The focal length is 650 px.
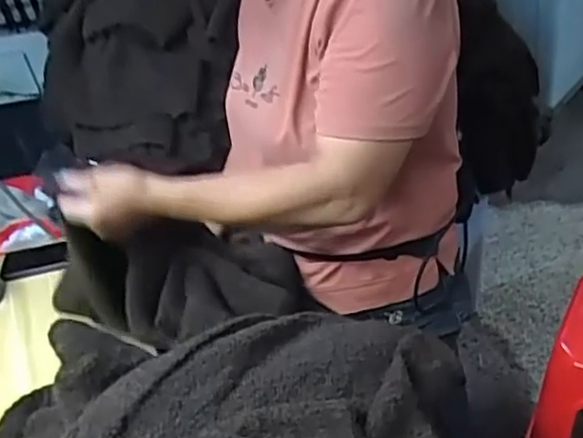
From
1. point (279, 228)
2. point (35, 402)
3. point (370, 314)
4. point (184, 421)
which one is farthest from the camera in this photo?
point (370, 314)

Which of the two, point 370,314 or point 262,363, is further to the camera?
point 370,314

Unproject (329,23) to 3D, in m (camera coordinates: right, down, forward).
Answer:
(0.046, -0.202, 0.739)

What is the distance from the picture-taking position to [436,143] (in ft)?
2.777

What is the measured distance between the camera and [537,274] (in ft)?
6.619

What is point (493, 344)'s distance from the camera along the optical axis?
175.0cm

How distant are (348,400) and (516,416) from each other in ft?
3.302

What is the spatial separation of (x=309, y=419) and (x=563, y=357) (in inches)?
25.30

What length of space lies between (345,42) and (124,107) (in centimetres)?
61.4

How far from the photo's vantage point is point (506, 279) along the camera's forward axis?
201.6 cm

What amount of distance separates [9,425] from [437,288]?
1.860 ft

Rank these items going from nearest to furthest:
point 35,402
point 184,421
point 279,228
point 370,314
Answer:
1. point 184,421
2. point 279,228
3. point 35,402
4. point 370,314

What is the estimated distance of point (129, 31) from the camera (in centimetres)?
120.6

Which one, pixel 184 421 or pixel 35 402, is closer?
pixel 184 421

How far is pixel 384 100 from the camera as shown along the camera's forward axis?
704mm

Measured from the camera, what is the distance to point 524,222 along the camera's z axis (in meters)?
2.244

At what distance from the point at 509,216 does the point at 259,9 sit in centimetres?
161.2

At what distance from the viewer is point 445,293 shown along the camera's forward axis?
940mm

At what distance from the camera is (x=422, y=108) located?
73.1cm

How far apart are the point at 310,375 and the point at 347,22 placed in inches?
14.51

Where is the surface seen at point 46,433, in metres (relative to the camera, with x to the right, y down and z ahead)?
(-0.279, 0.252, 0.797)

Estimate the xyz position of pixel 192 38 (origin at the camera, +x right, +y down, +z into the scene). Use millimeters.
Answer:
(-145, -278, 1159)
